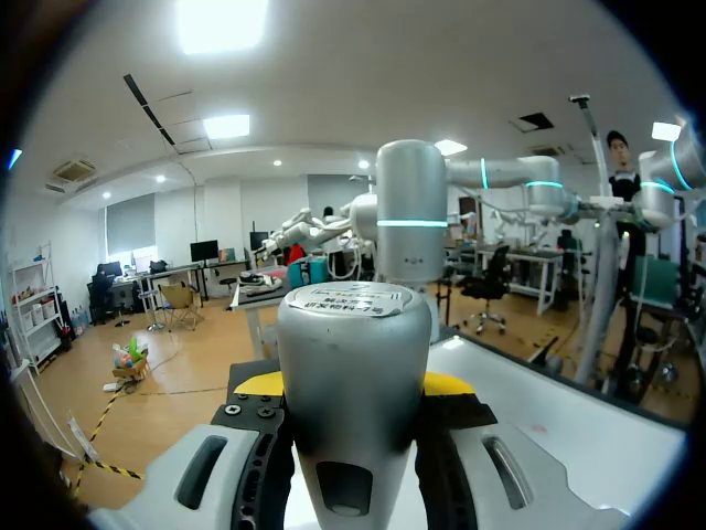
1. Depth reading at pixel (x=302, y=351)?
0.062m
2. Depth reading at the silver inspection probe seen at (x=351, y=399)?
0.061m
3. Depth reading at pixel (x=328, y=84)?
1.821m
